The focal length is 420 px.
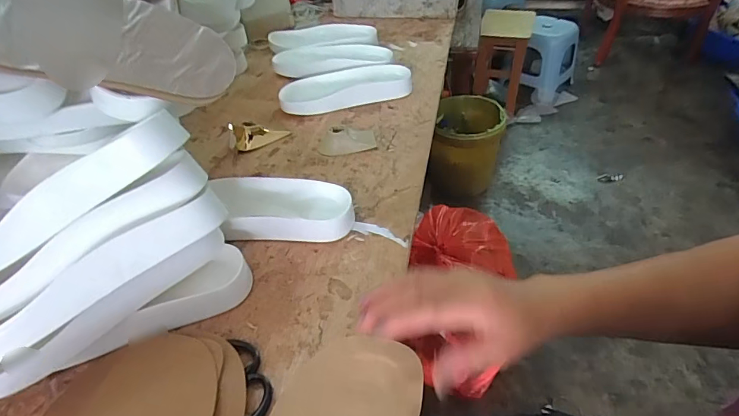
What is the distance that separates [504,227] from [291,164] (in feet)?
3.396

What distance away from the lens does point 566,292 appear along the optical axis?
352mm

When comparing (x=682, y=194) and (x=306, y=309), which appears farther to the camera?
(x=682, y=194)

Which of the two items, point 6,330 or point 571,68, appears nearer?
point 6,330

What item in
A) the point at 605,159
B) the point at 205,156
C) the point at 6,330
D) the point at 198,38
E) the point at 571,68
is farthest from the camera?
the point at 571,68

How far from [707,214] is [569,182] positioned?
450 mm

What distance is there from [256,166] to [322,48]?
35.4 centimetres

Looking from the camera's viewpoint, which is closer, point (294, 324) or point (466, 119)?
point (294, 324)

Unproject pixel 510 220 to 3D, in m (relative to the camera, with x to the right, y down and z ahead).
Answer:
(0.495, 0.043, 1.488)

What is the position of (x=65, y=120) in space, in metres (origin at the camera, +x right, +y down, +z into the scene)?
(-0.284, -0.081, 0.397)

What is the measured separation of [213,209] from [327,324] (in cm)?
15.3

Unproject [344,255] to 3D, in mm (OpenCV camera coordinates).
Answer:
(-28, 53, 477)

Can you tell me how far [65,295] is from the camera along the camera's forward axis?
337 millimetres

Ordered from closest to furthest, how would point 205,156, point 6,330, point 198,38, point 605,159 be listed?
point 6,330 → point 198,38 → point 205,156 → point 605,159

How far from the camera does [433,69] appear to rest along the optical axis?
2.715 feet

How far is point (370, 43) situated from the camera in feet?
2.835

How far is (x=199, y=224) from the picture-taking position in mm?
378

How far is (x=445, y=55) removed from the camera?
863mm

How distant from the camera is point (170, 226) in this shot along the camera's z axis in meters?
0.368

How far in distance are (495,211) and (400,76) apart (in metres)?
0.913

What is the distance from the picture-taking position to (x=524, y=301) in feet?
1.079

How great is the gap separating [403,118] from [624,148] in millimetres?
1480

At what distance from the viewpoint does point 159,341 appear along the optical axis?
386 mm
